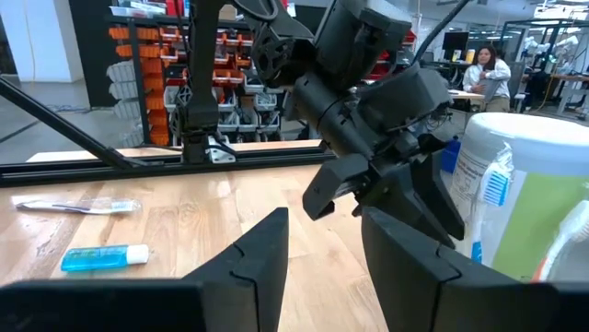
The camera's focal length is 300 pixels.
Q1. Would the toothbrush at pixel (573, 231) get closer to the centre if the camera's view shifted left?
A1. no

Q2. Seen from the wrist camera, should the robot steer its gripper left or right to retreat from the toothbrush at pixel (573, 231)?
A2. left

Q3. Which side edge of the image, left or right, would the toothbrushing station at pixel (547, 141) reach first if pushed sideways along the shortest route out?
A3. right

